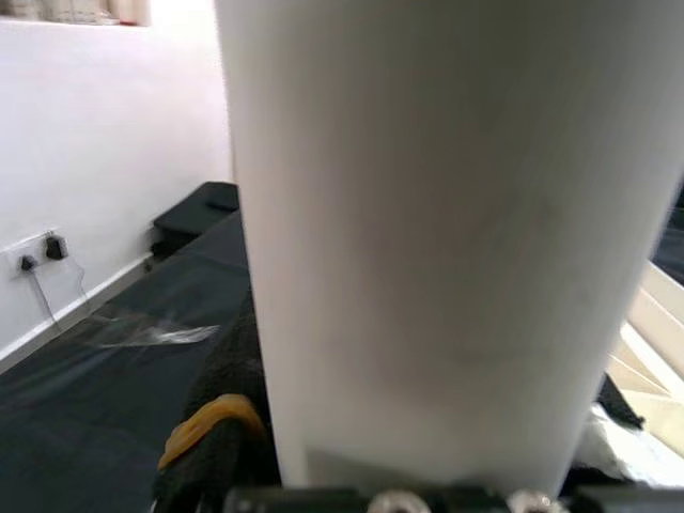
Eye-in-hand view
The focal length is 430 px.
camera depth of the leg seen at (449, 247) (cm) = 5.0
farther one between the spot at (79, 375) and the spot at (466, 492) = spot at (79, 375)
distance from the spot at (11, 392) to the leg seen at (449, 247) (cm) = 29.7
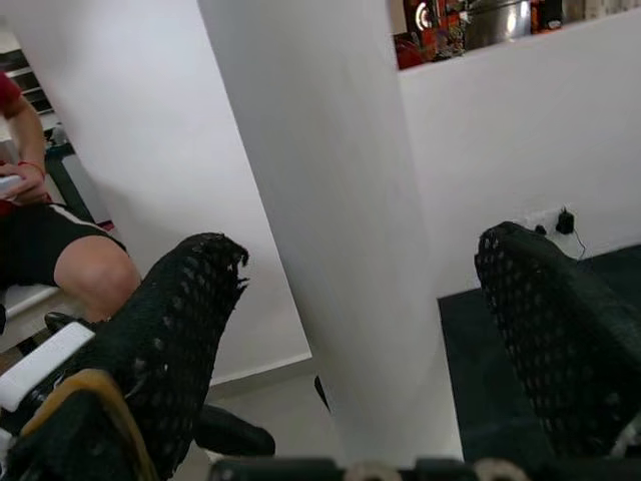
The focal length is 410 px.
camera depth of the spot at (138, 318) (cm) = 6.6
farther one between the spot at (368, 450) and the spot at (539, 393) = spot at (368, 450)
distance from the spot at (138, 318) to the spot at (90, 224) (cm) = 96.0
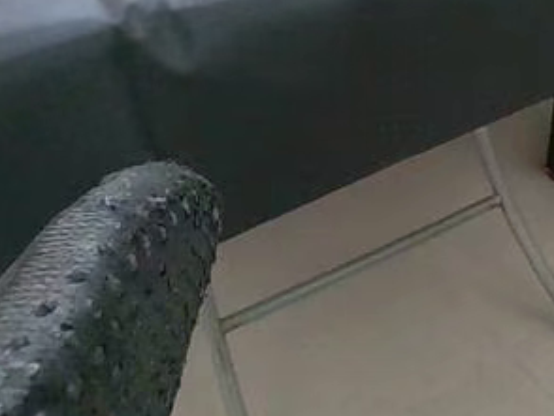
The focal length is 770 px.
camera depth of the spot at (159, 21) (cm) = 26.2
farther one between the spot at (389, 113) and the spot at (146, 317) = spot at (389, 113)
distance from the spot at (59, 87) to the spot at (159, 21) (cm) = 3.9
